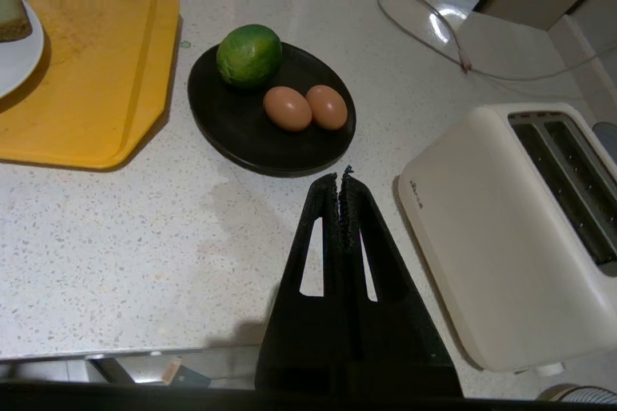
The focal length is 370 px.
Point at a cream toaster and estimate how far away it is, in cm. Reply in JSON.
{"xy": [535, 228], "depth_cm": 28.7}
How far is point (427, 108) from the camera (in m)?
0.55
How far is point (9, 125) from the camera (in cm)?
34.3
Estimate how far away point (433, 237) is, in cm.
38.4
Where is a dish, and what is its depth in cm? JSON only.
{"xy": [243, 125], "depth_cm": 41.6}
